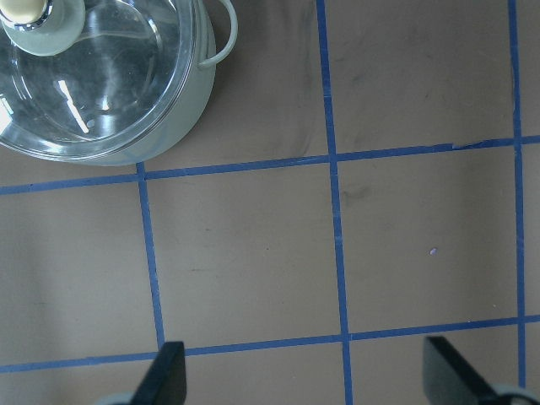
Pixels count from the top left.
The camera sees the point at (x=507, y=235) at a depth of 20 in.
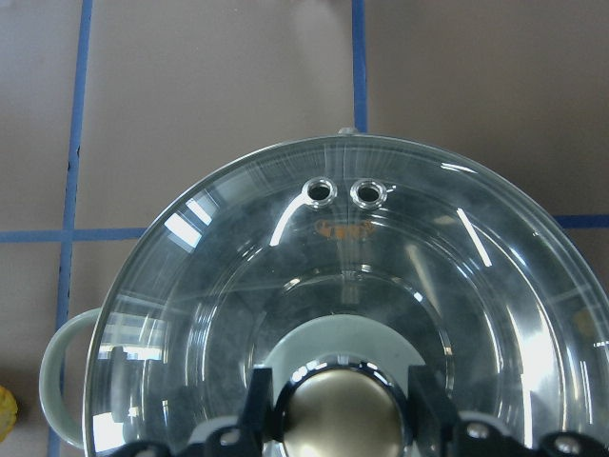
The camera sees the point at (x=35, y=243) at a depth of 14 in.
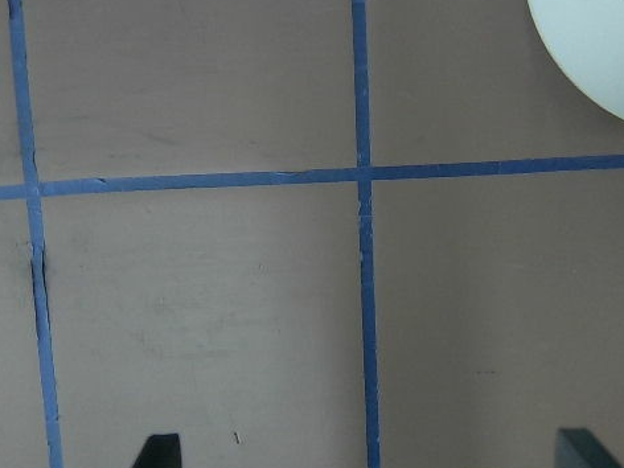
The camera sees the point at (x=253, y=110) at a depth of 17 in.
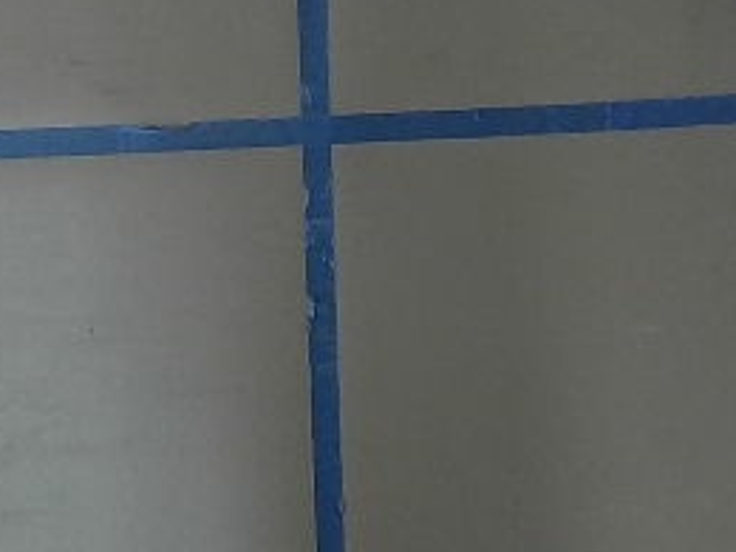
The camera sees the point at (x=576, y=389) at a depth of 18 in.
